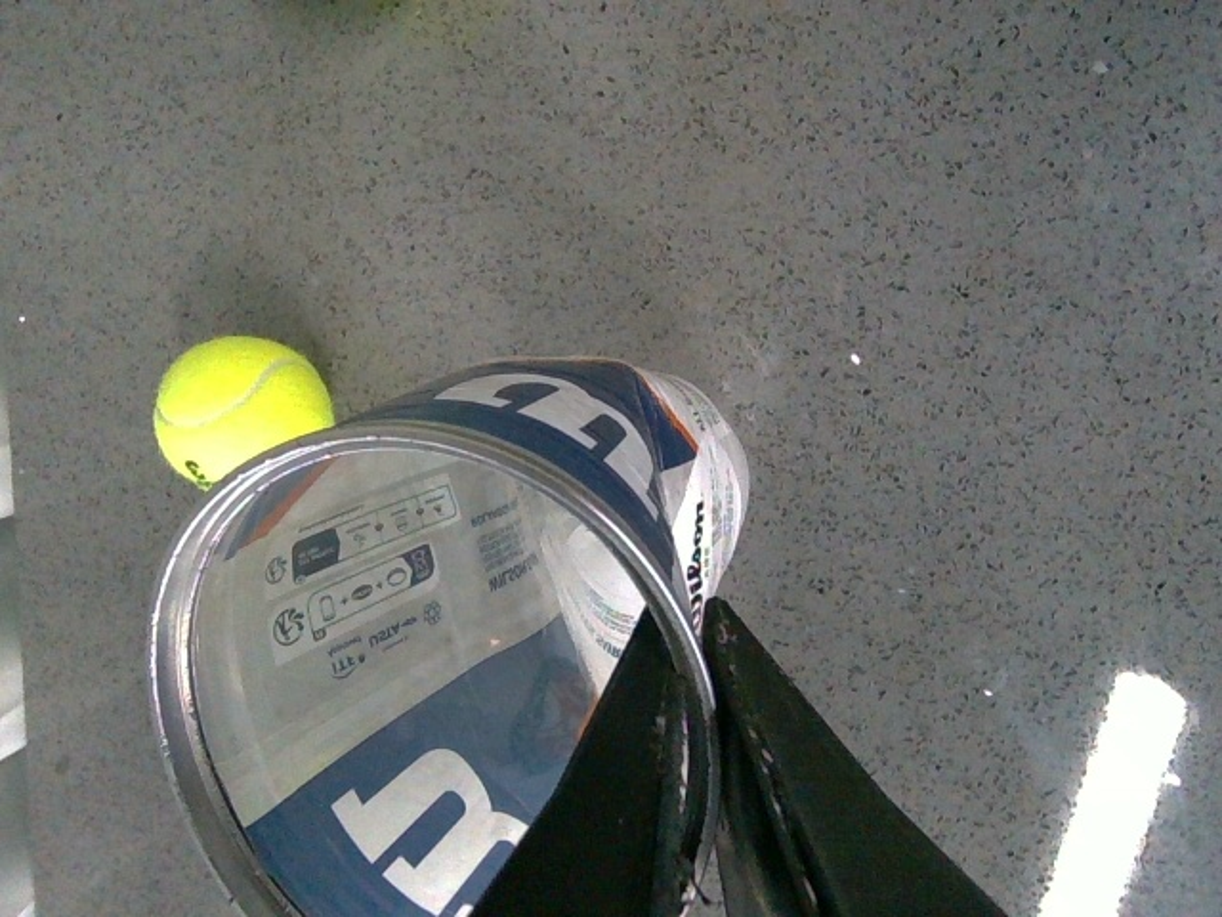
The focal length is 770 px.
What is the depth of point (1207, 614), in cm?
26.6
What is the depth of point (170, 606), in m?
0.095
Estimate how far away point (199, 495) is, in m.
0.376
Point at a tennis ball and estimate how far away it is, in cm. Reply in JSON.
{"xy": [239, 396], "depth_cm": 28.8}
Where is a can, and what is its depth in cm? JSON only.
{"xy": [401, 602], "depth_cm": 13.1}
